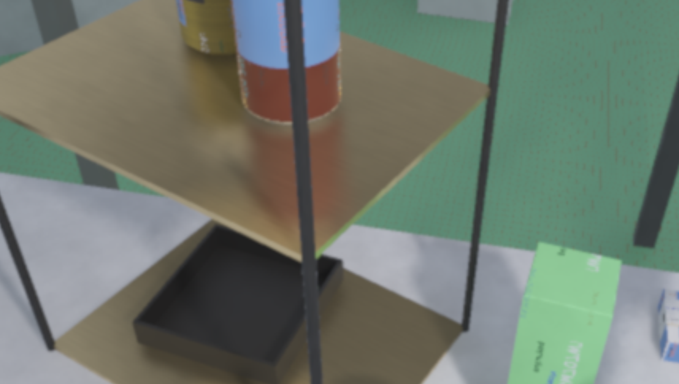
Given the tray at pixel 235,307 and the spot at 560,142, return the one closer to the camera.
That would be the tray at pixel 235,307.
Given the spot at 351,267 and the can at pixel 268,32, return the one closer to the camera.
That would be the can at pixel 268,32.
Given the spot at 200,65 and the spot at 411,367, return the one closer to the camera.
That would be the spot at 200,65.
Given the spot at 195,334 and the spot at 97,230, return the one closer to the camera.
That would be the spot at 195,334.
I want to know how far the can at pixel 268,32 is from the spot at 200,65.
roughly 13.2 centimetres
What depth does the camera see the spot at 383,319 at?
The depth is 85.0 centimetres.
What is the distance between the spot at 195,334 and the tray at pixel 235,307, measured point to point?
They're about 4.9 centimetres apart.
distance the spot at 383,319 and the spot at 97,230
I get 35.0 centimetres.
